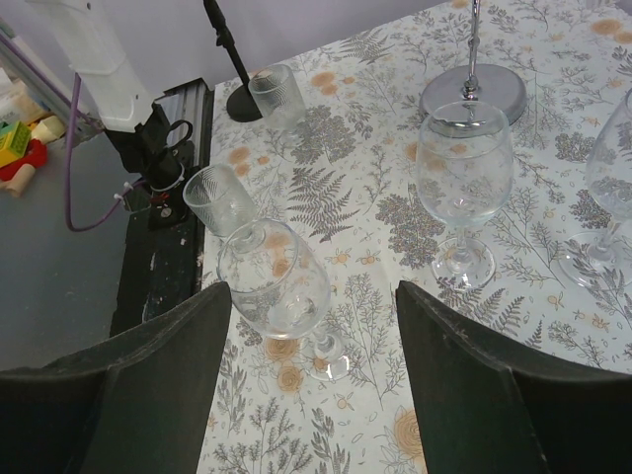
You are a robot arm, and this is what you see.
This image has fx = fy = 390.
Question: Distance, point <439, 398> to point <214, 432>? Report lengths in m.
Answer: Roughly 0.378 m.

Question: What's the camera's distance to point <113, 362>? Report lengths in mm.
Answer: Roughly 73 mm.

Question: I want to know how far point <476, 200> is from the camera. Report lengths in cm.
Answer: Roughly 29.7 cm.

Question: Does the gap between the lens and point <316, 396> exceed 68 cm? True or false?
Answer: False.

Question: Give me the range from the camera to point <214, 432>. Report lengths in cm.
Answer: Roughly 41.0 cm.

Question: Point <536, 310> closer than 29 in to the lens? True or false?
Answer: True.

